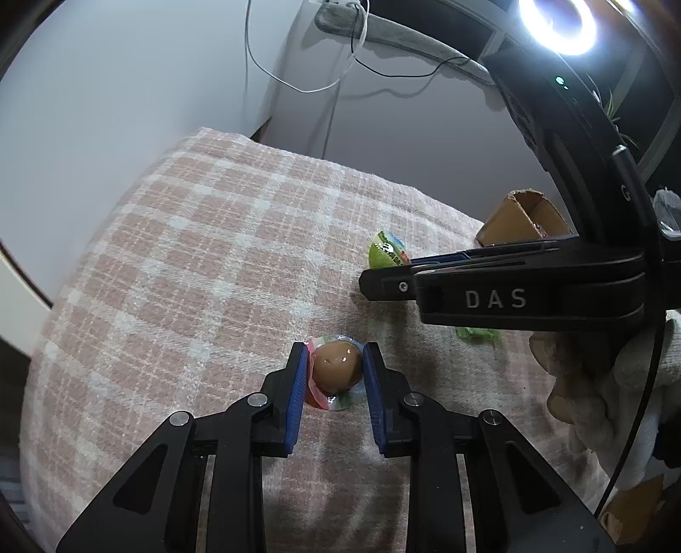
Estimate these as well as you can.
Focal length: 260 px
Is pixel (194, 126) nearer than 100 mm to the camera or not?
No
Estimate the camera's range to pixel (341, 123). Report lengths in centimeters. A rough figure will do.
56 cm
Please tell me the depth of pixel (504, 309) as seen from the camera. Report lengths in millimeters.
62 mm
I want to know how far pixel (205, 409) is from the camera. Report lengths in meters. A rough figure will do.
0.10 m
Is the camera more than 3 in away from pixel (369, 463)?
Yes
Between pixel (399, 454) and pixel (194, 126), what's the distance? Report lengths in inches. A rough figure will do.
14 in
